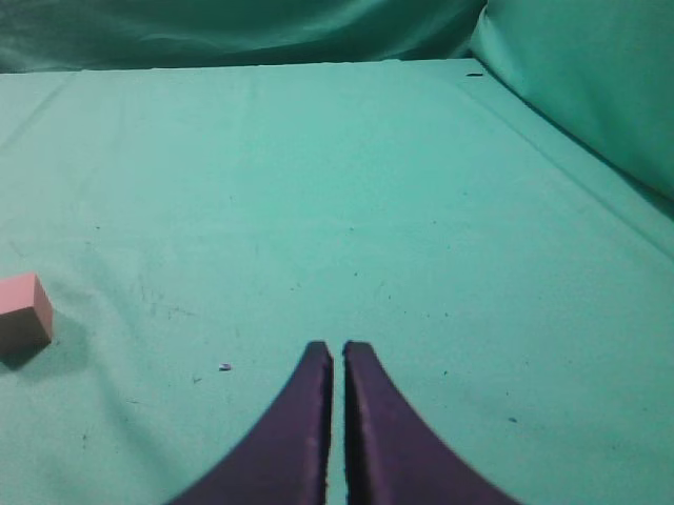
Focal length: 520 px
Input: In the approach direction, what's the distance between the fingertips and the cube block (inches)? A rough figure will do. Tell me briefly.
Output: Still 6 in.
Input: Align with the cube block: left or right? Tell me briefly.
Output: Looks like left.
